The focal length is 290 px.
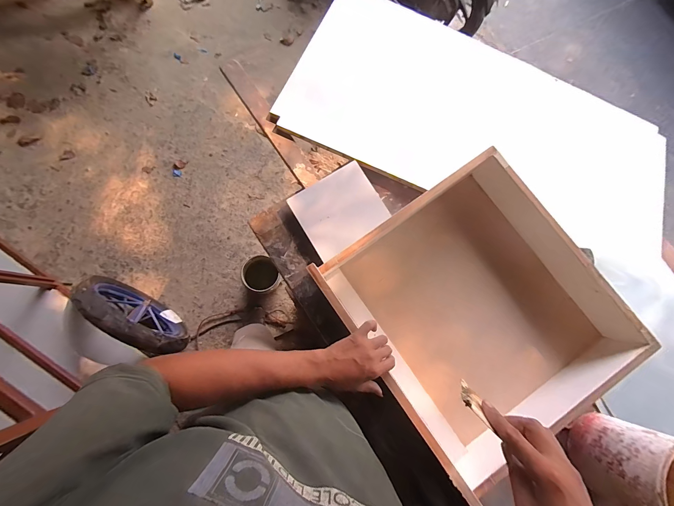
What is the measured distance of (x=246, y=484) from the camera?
0.234 m

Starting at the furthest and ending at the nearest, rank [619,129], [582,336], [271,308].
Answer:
[271,308]
[619,129]
[582,336]

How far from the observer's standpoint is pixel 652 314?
862mm

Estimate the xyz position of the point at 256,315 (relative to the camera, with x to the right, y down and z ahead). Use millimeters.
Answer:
(-417, 323, 1485)

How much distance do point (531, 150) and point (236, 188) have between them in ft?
4.704

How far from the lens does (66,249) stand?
156.0 centimetres

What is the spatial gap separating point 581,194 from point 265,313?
144.1cm

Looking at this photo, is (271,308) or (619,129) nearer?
(619,129)

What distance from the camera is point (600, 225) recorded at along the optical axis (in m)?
0.952

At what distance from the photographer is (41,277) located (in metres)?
1.176

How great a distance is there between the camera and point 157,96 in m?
1.745

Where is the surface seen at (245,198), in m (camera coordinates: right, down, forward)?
(-0.533, -0.314, 1.660)

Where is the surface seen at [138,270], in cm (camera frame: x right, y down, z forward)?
(-106.0, 9.2, 152.4)

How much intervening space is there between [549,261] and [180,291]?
1.601 metres

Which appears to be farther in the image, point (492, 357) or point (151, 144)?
point (151, 144)

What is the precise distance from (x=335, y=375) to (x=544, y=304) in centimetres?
50.8

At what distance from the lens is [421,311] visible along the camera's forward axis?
709 mm

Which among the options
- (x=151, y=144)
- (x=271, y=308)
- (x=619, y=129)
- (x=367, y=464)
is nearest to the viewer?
(x=367, y=464)

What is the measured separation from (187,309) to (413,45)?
5.173 ft

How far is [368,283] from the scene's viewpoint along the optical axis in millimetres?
685

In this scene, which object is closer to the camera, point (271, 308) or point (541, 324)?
point (541, 324)

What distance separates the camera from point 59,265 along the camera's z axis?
158.7cm

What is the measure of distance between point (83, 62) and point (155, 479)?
101.84 inches
